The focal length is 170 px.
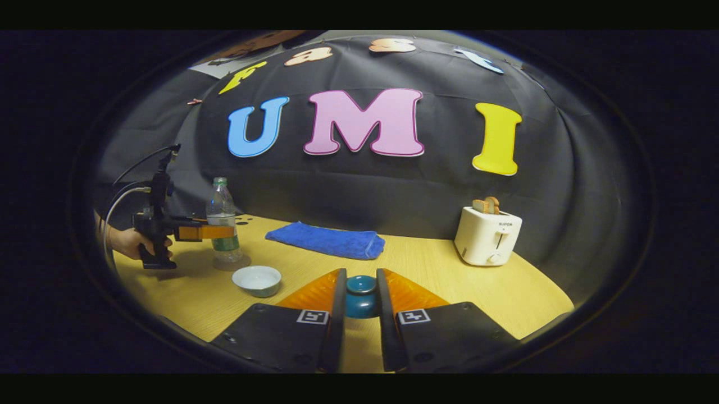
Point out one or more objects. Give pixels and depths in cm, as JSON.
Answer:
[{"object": "folded blue cloth", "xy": [326, 240], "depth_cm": 47.8}, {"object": "white toaster", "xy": [487, 235], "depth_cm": 30.4}, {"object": "wooden table", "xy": [438, 280], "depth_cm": 29.1}, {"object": "teal teacup lid", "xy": [360, 296], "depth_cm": 11.3}, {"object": "white teacup", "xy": [257, 279], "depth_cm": 23.8}]

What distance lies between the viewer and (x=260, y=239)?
45.6 cm

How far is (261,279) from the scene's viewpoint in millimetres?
243

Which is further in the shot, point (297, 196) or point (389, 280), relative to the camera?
point (297, 196)

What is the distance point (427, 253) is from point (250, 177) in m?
0.754

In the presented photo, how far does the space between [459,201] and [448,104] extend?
370 millimetres

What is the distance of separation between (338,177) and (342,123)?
0.664 feet

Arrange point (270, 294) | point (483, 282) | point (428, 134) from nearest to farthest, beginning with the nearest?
point (270, 294), point (483, 282), point (428, 134)

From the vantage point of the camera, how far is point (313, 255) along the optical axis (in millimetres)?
400

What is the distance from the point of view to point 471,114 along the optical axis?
1.105ft

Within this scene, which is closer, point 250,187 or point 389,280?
point 389,280

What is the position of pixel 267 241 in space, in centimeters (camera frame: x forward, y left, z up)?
(45.2, 28.0, -9.0)

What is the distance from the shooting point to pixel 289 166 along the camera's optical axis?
54.4 centimetres

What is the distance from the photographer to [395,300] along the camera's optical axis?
0.090m

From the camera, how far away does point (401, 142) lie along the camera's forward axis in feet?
1.431

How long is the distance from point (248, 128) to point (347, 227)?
665 mm

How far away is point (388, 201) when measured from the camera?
52.3 centimetres

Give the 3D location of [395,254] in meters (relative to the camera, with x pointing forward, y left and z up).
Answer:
(0.424, -0.092, -0.114)
